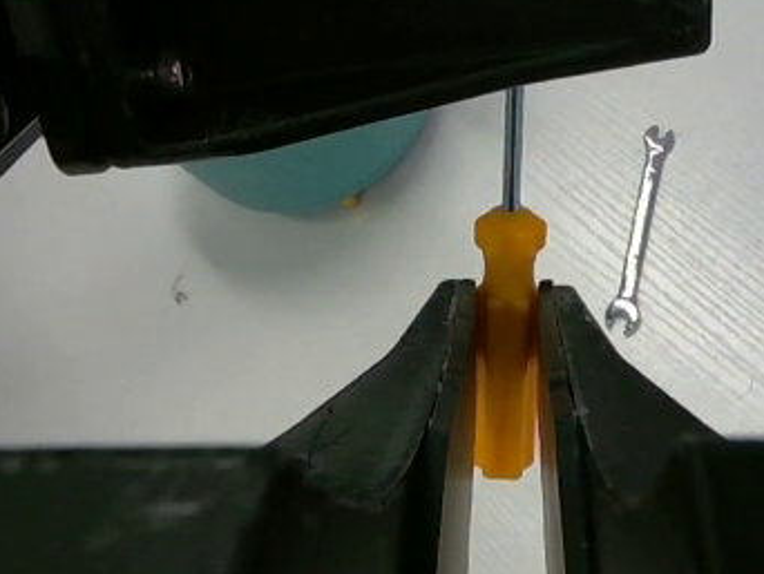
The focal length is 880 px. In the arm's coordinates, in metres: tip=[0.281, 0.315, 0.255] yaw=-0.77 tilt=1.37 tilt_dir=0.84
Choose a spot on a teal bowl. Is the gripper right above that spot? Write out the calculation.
Teal bowl: at (307, 177)
Going straight down, the gripper lands at: (506, 302)
Gap right in the picture ≈ -0.150 m
Gap up in the picture ≈ 0.154 m
Picture right, in the arm's axes = (cos(yaw), sin(yaw)) = (cos(-0.77), sin(-0.77)) = (0.718, -0.696)
Picture up, in the arm's axes = (-sin(yaw), cos(yaw)) = (0.696, 0.718)
Move = gap right × picture right + gap up × picture up = -0.150 × (0.718, -0.696) + 0.154 × (0.696, 0.718) = (-0.001, 0.215) m
Target = tip + move = (0.281, 0.315) + (-0.001, 0.215) = (0.280, 0.530) m
Distance to move = √((-0.001)² + 0.215²) = 0.215 m
Lined up (within 0.02 m)? 0.215 ≥ 0.02, so no
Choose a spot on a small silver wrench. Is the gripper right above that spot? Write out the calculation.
Small silver wrench: at (655, 144)
Going straight down, the gripper lands at: (506, 302)
Gap right in the picture ≈ 0.015 m
Gap up in the picture ≈ 0.176 m
Picture right, in the arm's axes = (cos(yaw), sin(yaw)) = (cos(-0.77), sin(-0.77)) = (0.718, -0.696)
Picture up, in the arm's axes = (-sin(yaw), cos(yaw)) = (0.696, 0.718)
Move = gap right × picture right + gap up × picture up = 0.015 × (0.718, -0.696) + 0.176 × (0.696, 0.718) = (0.133, 0.116) m
Target = tip + move = (0.281, 0.315) + (0.133, 0.116) = (0.414, 0.431) m
Distance to move = √(0.133² + 0.116²) = 0.176 m
Lined up (within 0.02 m)? 0.176 ≥ 0.02, so no
